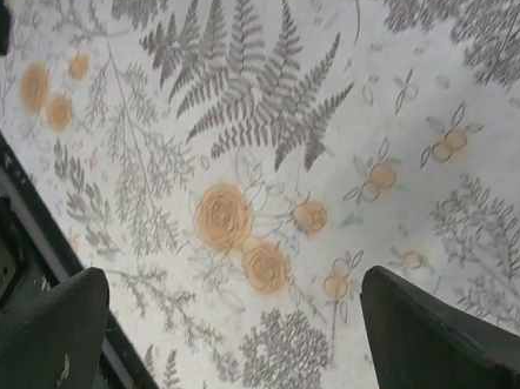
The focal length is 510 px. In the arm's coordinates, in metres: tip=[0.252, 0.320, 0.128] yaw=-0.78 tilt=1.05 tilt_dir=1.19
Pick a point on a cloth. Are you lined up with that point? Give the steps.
Cloth: at (302, 105)
Spot straight below the gripper: (377, 264)
Offset right in the picture ≈ -0.038 m
Offset up in the picture ≈ 0.084 m
Picture right, in the arm's axes = (cos(yaw), sin(yaw)) = (cos(-0.78), sin(-0.78)) = (0.711, -0.703)
Picture up, in the arm's axes = (-sin(yaw), cos(yaw)) = (0.703, 0.711)
Move = offset right × picture right + offset up × picture up = -0.038 × (0.711, -0.703) + 0.084 × (0.703, 0.711) = (0.032, 0.086) m
Target = tip + move = (0.252, 0.320) + (0.032, 0.086) = (0.284, 0.406) m
Distance to move = √(0.032² + 0.086²) = 0.092 m
Lined up (within 0.02 m)? 0.092 ≥ 0.02, so no
